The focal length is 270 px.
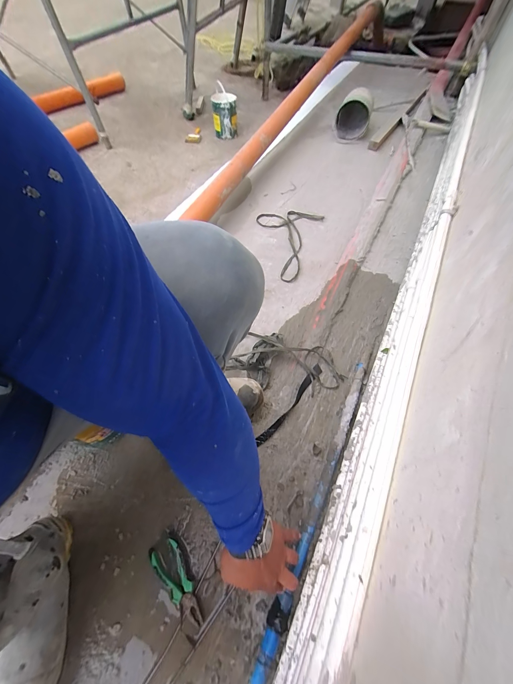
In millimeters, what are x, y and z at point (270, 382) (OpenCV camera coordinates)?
(38, 113, 746)

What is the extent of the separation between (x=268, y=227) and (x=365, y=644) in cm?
113.8

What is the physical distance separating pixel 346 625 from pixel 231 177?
1.276 m

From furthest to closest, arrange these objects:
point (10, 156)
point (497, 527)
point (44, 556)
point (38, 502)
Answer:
point (38, 502)
point (44, 556)
point (497, 527)
point (10, 156)

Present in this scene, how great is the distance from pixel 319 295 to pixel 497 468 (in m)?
0.737

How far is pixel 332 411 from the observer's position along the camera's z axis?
70.4 centimetres

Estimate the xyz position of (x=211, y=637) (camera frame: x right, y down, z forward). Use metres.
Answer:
(-0.082, 0.543, 0.497)

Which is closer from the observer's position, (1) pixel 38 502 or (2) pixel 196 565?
(2) pixel 196 565

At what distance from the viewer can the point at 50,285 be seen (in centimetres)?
14.1

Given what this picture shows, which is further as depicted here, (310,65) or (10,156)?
(310,65)

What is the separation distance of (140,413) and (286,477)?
50.8 cm

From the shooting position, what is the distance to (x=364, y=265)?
97.7 centimetres

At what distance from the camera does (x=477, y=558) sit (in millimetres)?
201

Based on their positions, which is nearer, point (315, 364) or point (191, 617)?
point (191, 617)

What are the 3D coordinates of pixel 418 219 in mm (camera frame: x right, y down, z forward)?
(640, -484, 1069)

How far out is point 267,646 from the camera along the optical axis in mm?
439

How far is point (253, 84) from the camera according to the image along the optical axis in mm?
2138

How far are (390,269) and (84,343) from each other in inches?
40.20

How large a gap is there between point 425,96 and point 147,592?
2.707 meters

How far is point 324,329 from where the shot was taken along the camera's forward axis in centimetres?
82.6

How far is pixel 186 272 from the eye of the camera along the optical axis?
0.927 ft

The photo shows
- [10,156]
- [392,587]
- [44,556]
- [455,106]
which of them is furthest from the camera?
[455,106]

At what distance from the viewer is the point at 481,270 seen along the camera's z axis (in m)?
0.413
